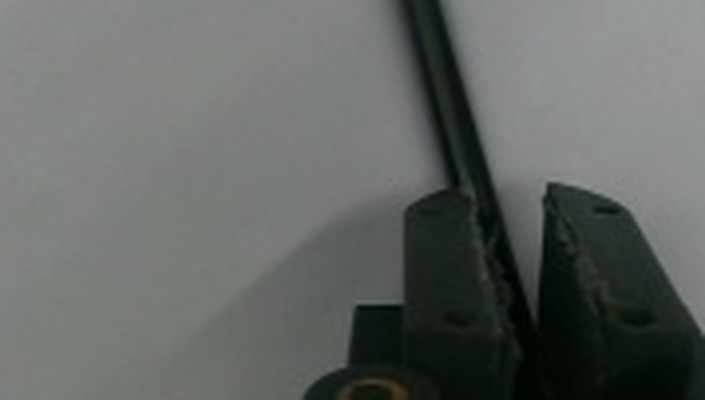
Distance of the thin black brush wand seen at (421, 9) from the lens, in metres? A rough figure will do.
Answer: Depth: 0.12m.
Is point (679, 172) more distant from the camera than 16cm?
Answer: No.
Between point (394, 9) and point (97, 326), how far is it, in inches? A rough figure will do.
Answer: Best guess: 2in.
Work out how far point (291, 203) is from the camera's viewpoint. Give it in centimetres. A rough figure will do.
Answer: Around 12cm.
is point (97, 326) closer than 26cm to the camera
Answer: Yes.
